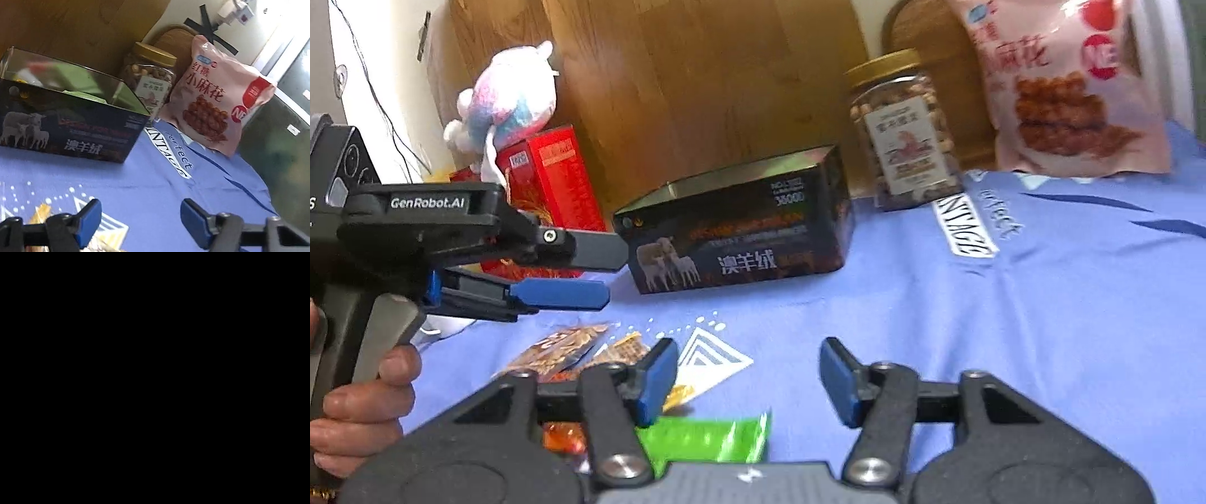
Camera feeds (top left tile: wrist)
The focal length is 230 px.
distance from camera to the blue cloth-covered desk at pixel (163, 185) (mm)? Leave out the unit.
326

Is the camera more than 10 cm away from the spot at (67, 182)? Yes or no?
yes

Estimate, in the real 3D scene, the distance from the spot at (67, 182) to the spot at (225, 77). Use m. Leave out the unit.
0.409

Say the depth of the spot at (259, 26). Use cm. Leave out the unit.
61.2

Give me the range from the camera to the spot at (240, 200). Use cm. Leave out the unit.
42.9

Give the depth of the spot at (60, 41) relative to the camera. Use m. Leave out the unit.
0.385

